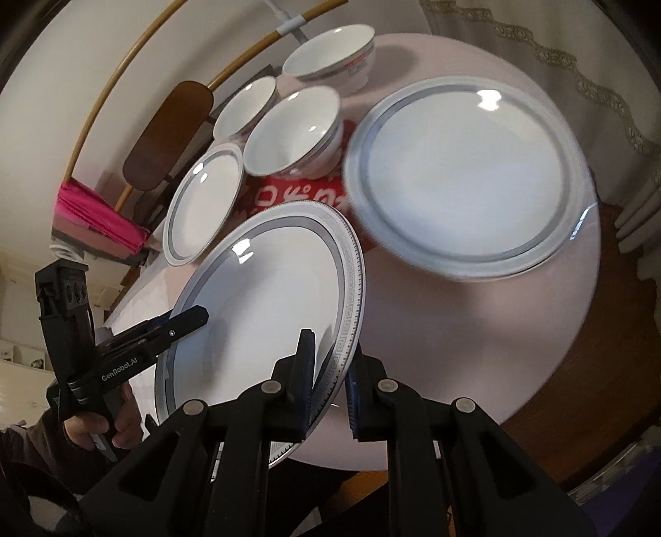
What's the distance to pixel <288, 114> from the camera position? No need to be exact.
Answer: Approximately 24 cm.
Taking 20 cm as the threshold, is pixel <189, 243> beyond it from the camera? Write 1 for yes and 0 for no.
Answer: 1
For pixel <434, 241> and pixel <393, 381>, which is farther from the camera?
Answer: Pixel <434, 241>.
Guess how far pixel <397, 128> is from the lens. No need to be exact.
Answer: Approximately 20 cm.
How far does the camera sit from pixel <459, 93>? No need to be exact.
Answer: Approximately 17 cm.
